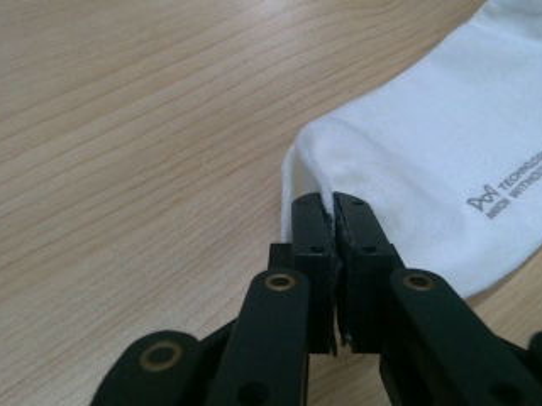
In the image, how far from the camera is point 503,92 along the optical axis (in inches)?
5.72

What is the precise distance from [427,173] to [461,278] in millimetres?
39

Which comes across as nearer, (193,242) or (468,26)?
(193,242)

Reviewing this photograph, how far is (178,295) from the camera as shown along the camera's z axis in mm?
122

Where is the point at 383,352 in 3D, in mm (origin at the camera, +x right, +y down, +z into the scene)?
(23, 31, 75)

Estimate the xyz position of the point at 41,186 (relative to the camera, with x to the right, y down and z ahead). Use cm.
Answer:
(-8.6, -0.6, 14.2)

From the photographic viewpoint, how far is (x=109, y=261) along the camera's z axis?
0.13 metres

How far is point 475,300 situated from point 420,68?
10.3 cm

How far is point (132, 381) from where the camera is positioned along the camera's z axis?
5.3 centimetres

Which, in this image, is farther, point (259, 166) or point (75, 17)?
point (75, 17)

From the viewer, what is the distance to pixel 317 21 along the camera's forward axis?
0.18 meters

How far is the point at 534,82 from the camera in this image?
145 millimetres

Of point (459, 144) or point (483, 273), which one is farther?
point (459, 144)

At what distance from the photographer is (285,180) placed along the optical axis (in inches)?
5.21

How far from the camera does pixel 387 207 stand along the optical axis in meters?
0.11

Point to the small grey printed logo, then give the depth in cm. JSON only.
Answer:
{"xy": [517, 180], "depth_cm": 12.1}

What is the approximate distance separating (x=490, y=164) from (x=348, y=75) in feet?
0.23

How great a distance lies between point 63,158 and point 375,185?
0.12 metres
